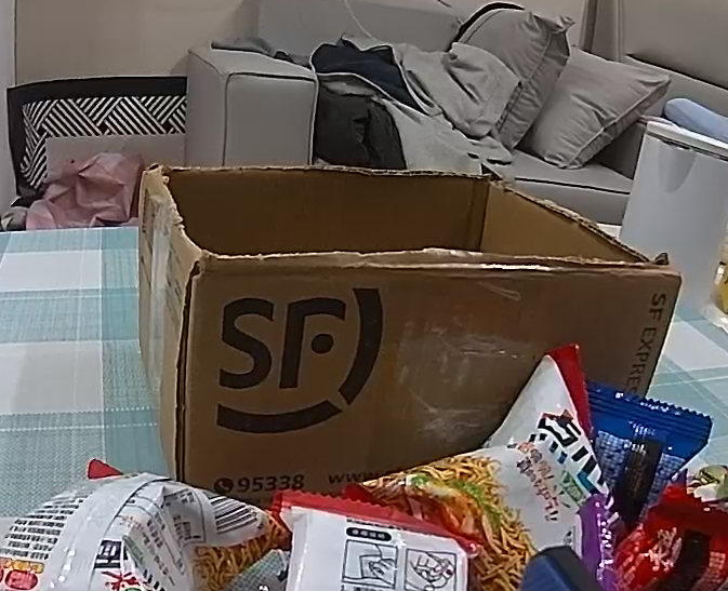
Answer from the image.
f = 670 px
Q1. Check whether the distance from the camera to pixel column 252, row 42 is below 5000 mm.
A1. yes

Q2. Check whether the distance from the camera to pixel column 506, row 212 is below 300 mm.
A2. no

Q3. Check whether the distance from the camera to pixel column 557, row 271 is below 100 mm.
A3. no

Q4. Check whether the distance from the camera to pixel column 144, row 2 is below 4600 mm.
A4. yes

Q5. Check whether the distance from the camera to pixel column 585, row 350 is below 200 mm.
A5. no

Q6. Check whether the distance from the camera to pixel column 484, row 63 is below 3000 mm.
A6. yes

